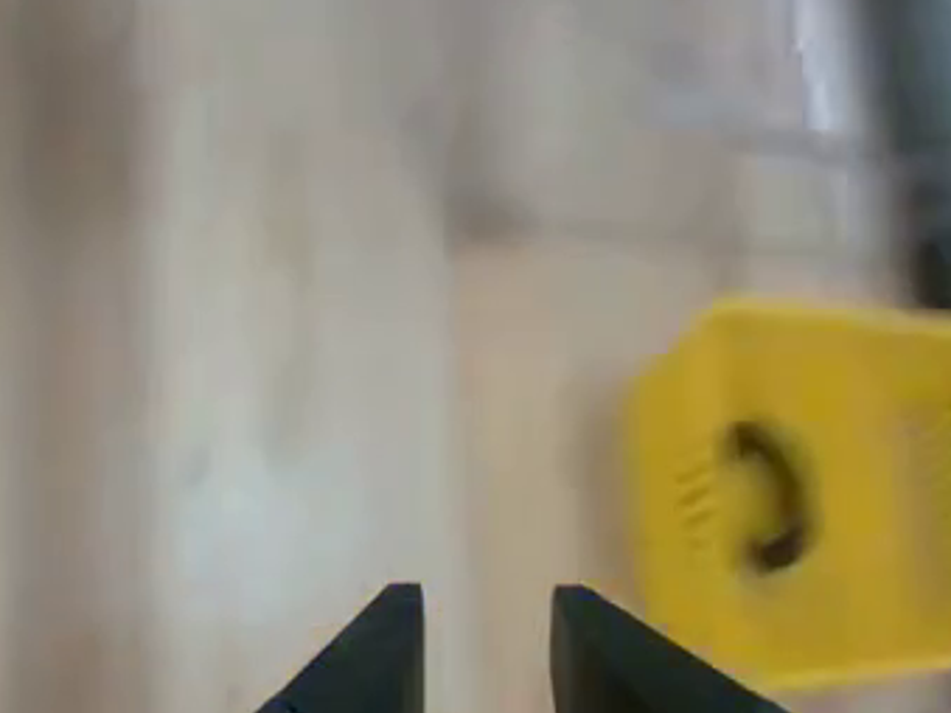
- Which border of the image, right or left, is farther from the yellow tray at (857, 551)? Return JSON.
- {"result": "left"}
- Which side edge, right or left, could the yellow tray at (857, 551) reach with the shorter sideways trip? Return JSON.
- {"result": "right"}
